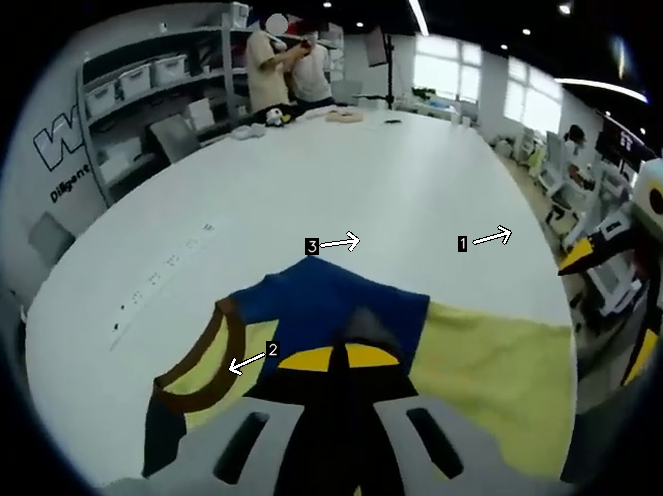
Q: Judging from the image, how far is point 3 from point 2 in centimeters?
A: 22.0
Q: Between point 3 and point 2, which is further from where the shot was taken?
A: point 3
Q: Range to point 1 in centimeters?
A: 30.9
